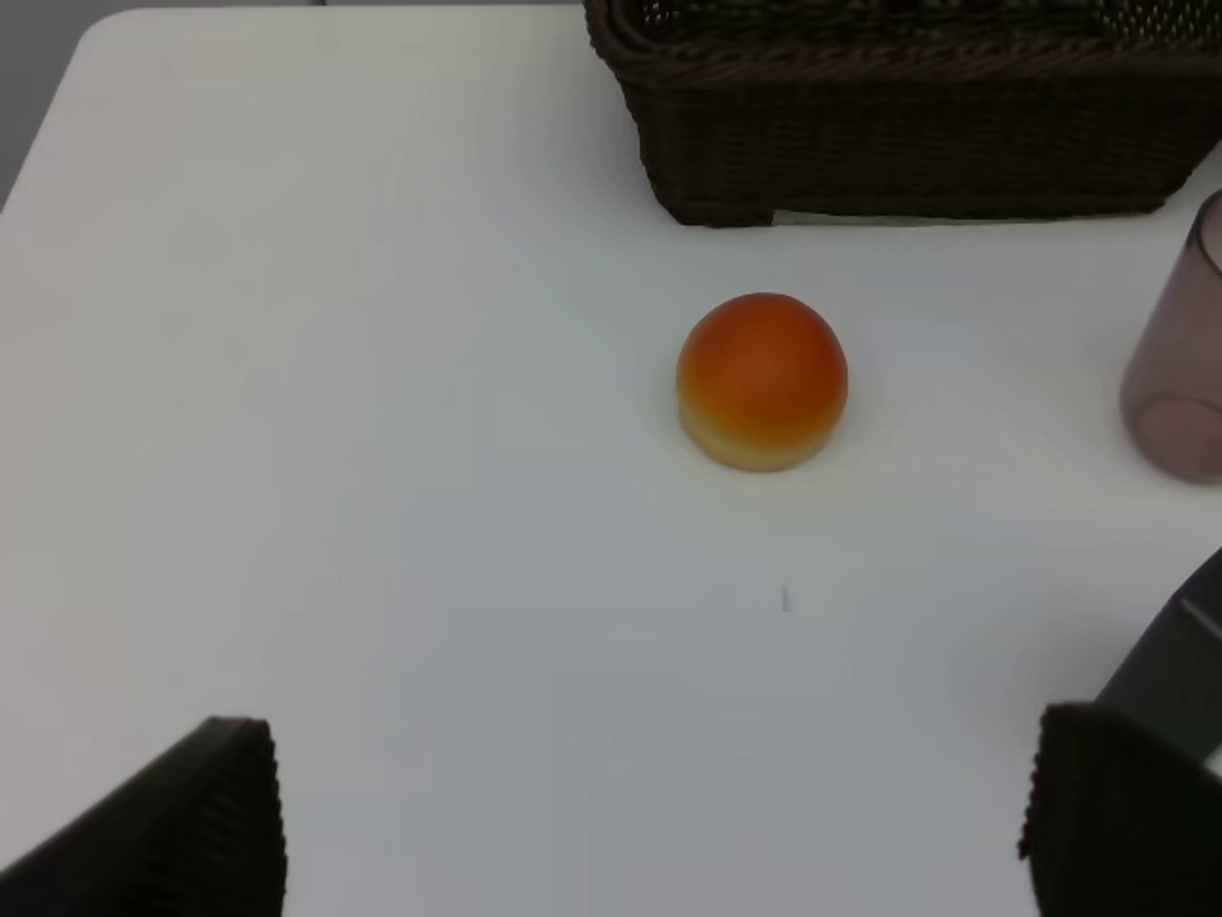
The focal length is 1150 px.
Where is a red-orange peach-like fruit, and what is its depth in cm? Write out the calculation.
Pixel: (762, 379)
Edge pixels: (761, 293), (761, 472)
Size in pixels = 472 - 293 = 179 px
True size ≈ 6.9 cm
Distance from the camera = focal length * true size / size in pixels = 1150 * 6.9 / 179 = 44.3 cm
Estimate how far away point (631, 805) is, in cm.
37.7
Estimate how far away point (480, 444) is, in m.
0.459
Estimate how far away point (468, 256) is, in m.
0.518
